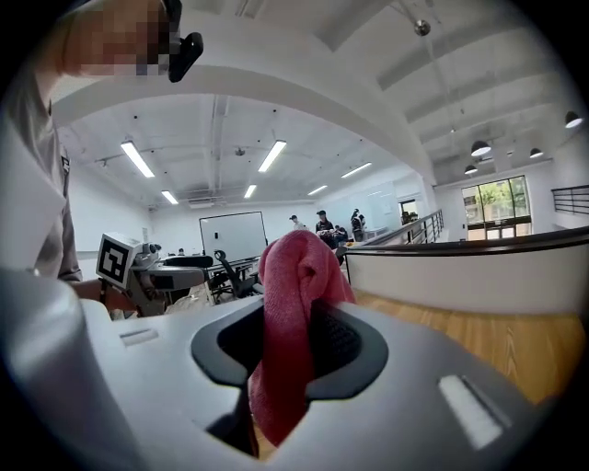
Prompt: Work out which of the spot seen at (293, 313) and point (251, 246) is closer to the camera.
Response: the spot seen at (293, 313)

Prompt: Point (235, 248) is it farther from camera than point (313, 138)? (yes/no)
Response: no

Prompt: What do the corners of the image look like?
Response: The corners are black because the wide-angle view is rounded.

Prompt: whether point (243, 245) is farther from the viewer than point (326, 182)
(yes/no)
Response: no

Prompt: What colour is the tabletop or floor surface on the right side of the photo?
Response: It is a light brown wood colour.

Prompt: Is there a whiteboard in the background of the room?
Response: Yes, there is a whiteboard in the background.

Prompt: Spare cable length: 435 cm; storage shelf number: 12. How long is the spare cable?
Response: The spare cable is 435 cm long.

